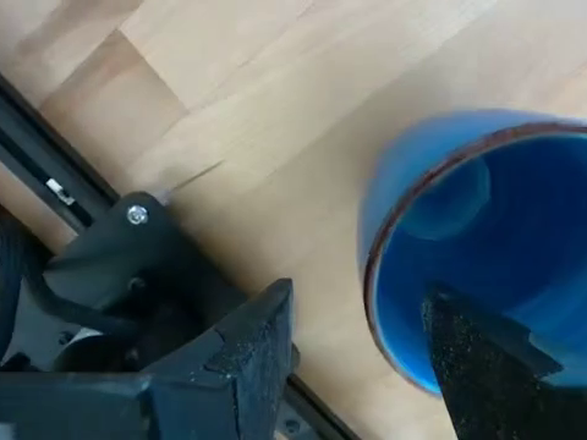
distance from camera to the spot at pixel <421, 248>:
194 millimetres
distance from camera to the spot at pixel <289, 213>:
209 millimetres
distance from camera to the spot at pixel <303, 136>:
194 millimetres
